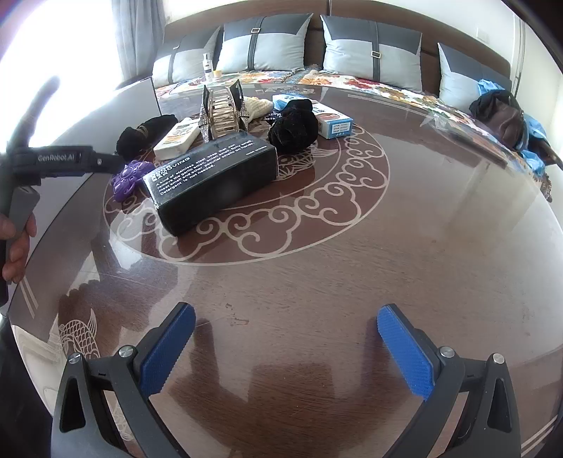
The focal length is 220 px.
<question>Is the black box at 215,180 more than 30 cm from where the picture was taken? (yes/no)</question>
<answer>no</answer>
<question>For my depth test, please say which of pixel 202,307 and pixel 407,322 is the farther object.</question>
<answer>Pixel 202,307 sits farther back.</answer>
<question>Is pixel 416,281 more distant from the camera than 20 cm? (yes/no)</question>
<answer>no</answer>
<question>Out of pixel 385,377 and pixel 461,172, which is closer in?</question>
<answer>Pixel 385,377 is closer to the camera.</answer>
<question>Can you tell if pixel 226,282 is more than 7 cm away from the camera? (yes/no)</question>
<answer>yes</answer>
